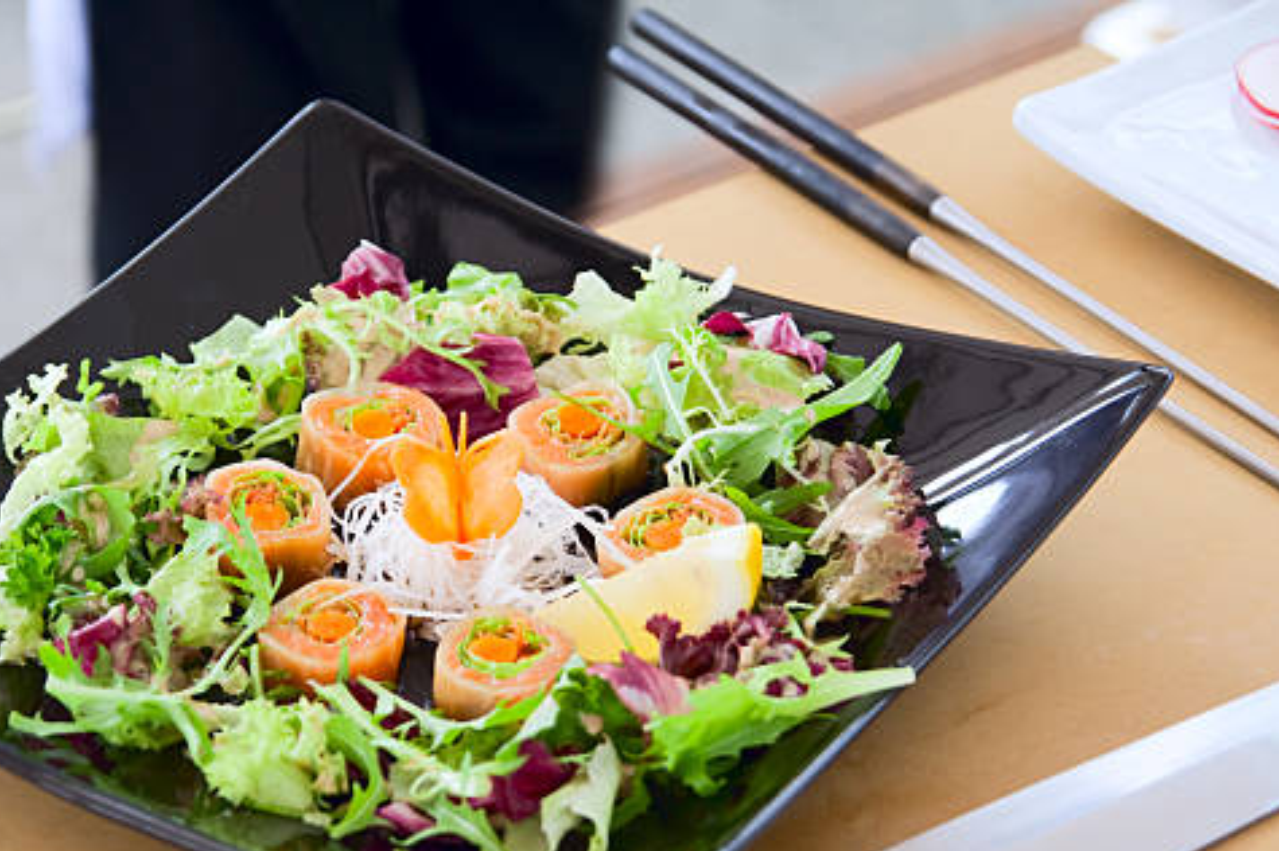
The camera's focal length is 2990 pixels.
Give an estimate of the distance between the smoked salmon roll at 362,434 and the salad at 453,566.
5.8 cm
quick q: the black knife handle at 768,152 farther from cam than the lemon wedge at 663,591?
Yes
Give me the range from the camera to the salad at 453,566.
78.1 cm
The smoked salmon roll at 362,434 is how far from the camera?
82.0 cm
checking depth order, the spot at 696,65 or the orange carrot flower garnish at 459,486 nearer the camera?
The orange carrot flower garnish at 459,486
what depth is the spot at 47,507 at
77.9 cm
